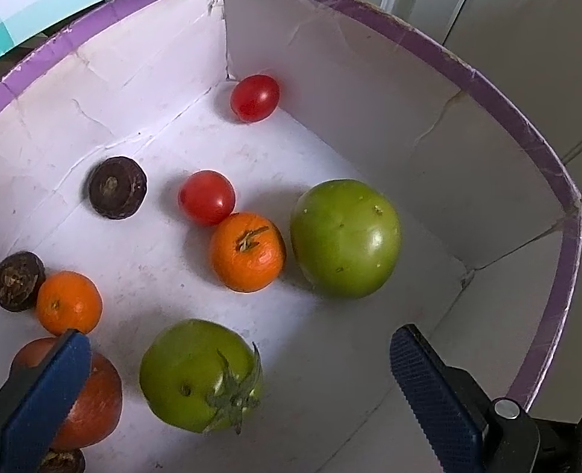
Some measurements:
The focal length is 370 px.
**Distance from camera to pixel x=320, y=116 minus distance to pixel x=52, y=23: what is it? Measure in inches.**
About 4.8 inches further away.

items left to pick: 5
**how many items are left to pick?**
5 items

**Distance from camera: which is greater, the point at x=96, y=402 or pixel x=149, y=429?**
Pixel x=149, y=429, by depth.

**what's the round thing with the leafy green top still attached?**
it looks like a green tomato.

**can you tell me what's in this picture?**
a gripper's dark fingers reach into a white container with a purple rim, which holds a mix of round, tomato-like produce in red, orange, green and dark colors.

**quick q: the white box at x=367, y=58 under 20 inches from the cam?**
Yes.

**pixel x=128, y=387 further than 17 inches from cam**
No.

